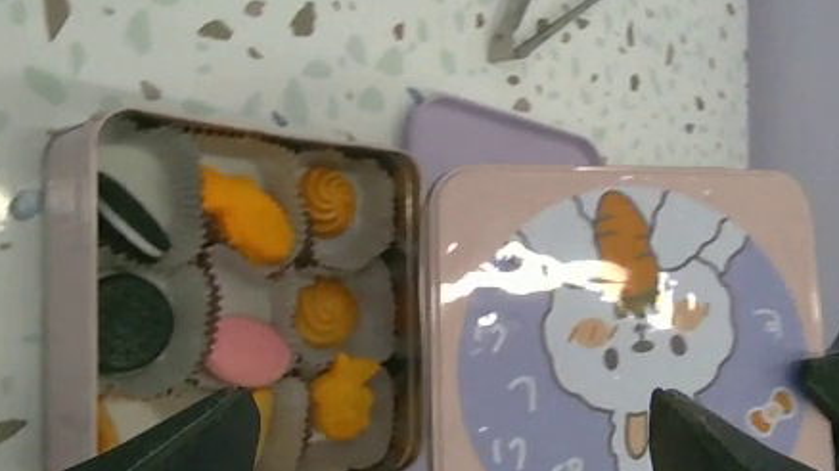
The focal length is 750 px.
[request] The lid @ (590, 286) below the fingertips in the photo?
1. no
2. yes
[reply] 1.
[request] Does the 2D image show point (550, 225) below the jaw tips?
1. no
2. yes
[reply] 1.
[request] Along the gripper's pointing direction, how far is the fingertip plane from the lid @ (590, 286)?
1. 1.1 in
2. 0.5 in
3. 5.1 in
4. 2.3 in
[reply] 3.
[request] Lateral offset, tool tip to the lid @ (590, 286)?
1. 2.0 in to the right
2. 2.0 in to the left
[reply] 1.
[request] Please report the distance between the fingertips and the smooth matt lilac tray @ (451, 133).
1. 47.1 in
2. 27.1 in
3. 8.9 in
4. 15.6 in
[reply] 4.
